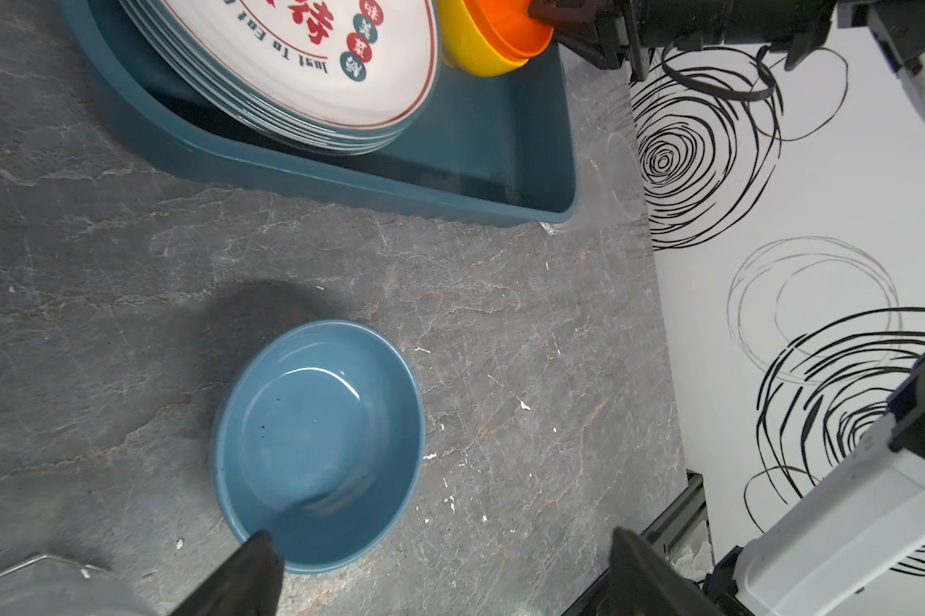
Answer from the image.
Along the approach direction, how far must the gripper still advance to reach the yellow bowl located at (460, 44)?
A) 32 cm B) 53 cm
A
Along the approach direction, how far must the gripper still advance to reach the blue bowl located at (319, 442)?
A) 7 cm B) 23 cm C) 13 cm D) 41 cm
C
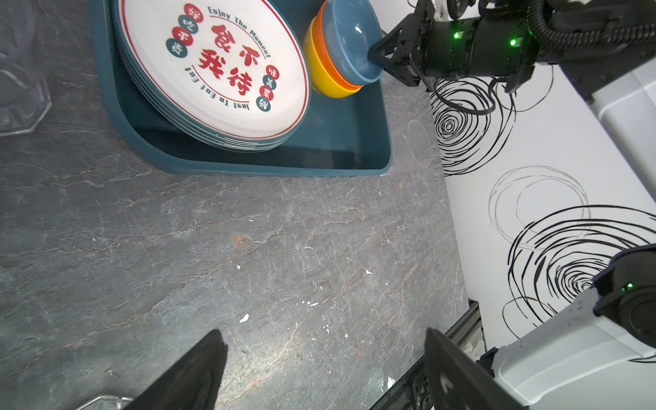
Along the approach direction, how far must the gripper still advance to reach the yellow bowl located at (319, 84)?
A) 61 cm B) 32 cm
B
